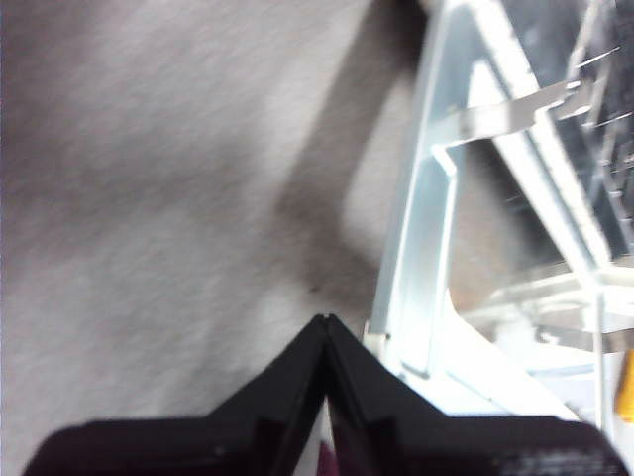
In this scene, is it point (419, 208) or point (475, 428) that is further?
point (419, 208)

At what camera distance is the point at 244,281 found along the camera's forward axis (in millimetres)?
178

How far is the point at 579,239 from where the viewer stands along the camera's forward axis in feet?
1.005

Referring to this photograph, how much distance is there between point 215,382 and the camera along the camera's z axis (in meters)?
0.172

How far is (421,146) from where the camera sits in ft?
0.570

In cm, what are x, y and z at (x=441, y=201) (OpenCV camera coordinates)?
(5.0, -1.6, 19.2)

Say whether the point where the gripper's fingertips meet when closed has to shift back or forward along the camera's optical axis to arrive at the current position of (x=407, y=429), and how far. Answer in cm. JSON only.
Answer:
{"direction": "back", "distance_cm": 6.8}

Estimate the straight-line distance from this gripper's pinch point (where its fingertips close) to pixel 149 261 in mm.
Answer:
70

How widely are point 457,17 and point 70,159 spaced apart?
6.35 inches

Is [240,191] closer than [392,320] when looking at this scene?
No

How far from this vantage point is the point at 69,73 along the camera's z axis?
0.435 feet

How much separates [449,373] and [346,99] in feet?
0.487

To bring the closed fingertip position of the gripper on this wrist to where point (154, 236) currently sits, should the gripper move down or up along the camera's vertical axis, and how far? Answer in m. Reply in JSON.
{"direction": "up", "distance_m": 0.030}

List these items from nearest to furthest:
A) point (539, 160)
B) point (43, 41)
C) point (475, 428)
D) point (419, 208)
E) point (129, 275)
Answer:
1. point (475, 428)
2. point (43, 41)
3. point (129, 275)
4. point (419, 208)
5. point (539, 160)

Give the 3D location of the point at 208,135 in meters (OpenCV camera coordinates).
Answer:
(-0.042, -0.038, 0.164)

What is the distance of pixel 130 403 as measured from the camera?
15.0cm

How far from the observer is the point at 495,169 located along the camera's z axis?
0.315 meters

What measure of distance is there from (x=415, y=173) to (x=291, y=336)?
0.087 meters

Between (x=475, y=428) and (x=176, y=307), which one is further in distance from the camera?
(x=176, y=307)

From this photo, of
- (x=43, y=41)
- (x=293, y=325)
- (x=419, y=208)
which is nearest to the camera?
(x=43, y=41)

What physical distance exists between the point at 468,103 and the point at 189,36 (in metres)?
0.124

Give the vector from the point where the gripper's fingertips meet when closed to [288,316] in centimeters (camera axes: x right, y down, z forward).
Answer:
(-1.7, 0.4, 7.2)

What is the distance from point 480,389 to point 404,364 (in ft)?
0.357

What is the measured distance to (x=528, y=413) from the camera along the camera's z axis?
293 mm

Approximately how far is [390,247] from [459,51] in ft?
0.327

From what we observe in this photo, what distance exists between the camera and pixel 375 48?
225 mm

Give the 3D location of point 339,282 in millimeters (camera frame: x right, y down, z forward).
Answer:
(7, 21, 216)
